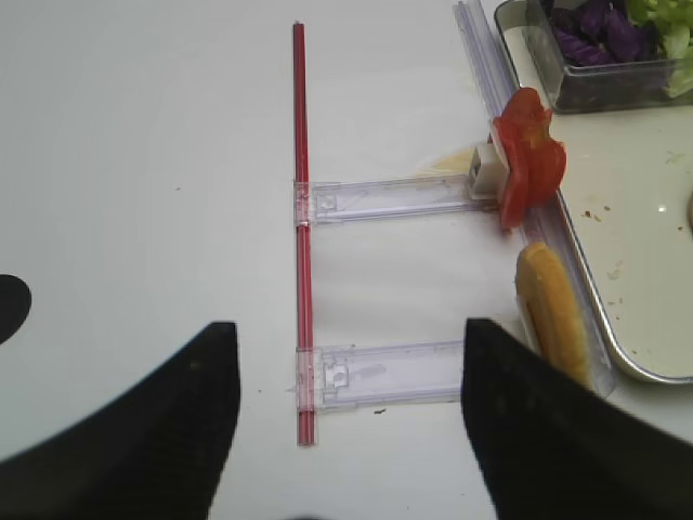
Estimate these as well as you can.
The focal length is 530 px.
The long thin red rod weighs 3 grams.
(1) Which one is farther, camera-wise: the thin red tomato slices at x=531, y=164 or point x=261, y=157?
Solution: Farther: point x=261, y=157
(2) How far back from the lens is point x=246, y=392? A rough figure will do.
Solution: I'd say 13 inches.
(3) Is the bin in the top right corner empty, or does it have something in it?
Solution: It has something in it
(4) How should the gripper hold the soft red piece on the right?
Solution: Gently, with a light squeeze
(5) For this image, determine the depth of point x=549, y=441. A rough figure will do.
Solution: It's 3 inches away.
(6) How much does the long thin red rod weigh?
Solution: 3 grams
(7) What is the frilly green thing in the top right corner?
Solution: Leafy lettuce
